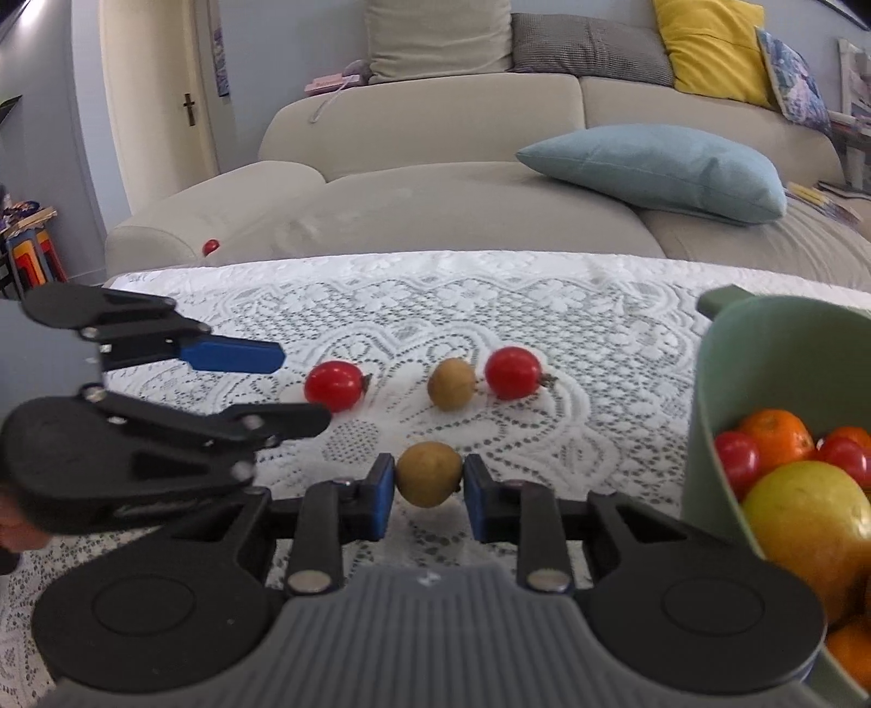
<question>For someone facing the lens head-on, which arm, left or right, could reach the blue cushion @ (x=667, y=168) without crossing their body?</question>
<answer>left</answer>
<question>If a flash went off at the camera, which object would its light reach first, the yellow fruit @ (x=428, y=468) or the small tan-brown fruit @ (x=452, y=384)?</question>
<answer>the yellow fruit</answer>
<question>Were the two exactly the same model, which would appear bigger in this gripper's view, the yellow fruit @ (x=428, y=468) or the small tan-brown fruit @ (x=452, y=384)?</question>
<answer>the yellow fruit</answer>
